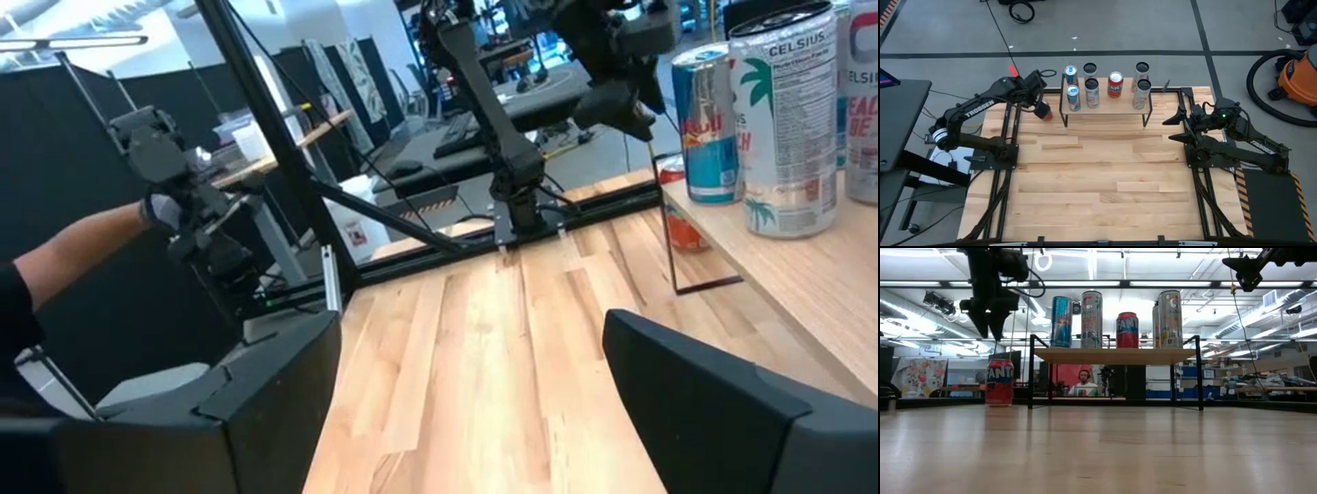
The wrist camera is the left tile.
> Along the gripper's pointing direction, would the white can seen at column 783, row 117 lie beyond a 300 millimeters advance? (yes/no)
No.
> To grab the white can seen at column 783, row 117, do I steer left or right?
Right, that's it.
